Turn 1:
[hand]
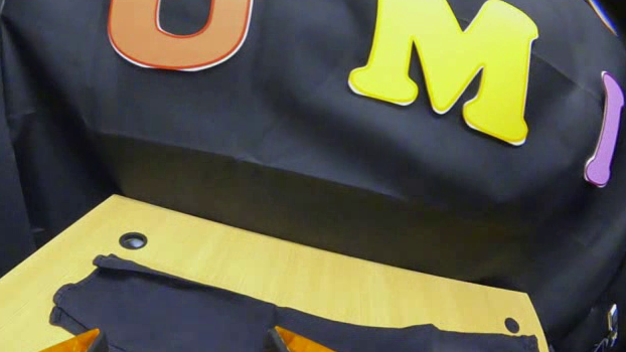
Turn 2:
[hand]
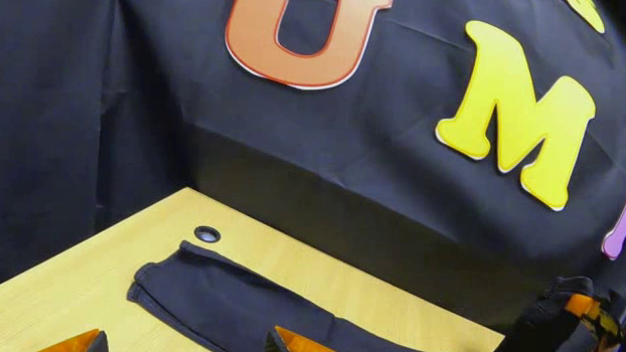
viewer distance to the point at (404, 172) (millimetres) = 611
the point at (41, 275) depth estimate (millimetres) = 297
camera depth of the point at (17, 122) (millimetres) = 463
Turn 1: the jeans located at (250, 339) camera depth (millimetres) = 374
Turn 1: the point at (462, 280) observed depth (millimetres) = 673
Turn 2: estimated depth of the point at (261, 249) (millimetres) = 616
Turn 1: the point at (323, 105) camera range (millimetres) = 532
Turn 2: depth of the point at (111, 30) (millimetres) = 595
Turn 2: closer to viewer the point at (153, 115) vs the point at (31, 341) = point at (31, 341)
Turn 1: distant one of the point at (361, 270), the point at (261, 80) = point at (361, 270)
